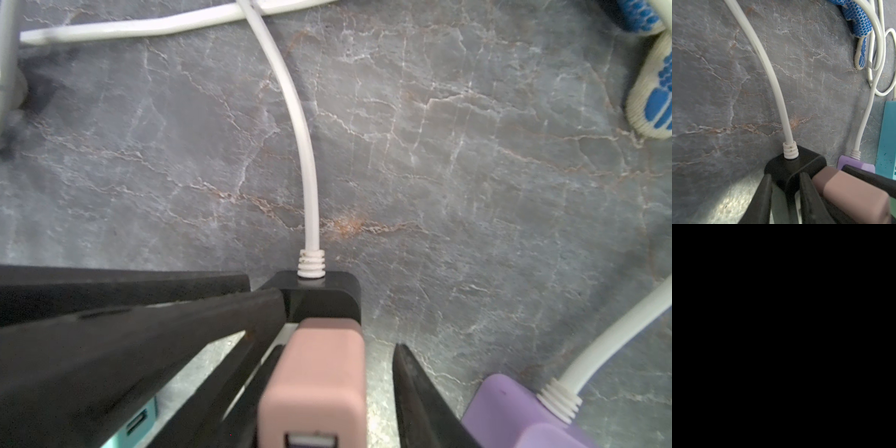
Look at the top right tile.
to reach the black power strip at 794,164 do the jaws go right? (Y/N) Y
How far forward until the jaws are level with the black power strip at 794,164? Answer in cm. Roughly 1.2 centimeters
